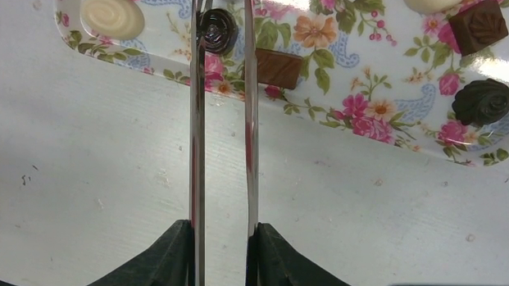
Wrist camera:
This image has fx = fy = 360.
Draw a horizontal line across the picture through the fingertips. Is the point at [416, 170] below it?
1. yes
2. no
2.
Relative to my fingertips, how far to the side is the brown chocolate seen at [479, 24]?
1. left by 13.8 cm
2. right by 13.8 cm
2.
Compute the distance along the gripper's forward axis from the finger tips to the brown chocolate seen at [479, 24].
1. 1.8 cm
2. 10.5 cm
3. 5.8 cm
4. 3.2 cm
2.
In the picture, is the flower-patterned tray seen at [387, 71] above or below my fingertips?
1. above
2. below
1.
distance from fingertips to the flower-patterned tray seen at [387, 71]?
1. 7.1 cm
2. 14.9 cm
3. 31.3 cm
2.
